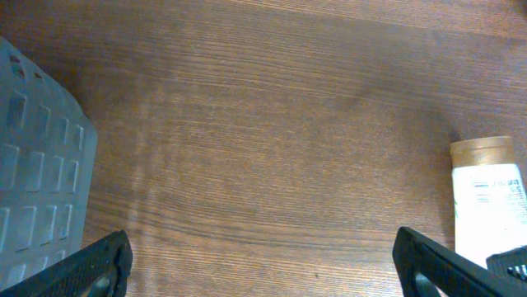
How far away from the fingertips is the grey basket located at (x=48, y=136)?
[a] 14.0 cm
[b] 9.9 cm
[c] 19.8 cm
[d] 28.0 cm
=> [c] 19.8 cm
